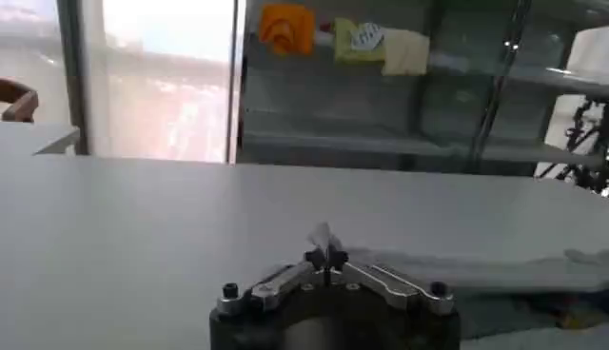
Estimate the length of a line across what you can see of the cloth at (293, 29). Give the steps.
Physical size ≈ 18.3 cm
Edges: (259, 29), (314, 29)
Size in pixels = 314 - 259 = 55 px
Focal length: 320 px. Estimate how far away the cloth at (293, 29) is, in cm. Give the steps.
Distance = focal length × physical size / size in pixels = 320 × 18.3 / 55 = 106.5 cm
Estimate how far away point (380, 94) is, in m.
1.58
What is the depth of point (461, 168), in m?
1.33
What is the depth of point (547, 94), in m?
1.89
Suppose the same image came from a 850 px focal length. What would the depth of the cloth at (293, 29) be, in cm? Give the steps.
Distance = focal length × physical size / size in pixels = 850 × 18.3 / 55 = 282.8 cm
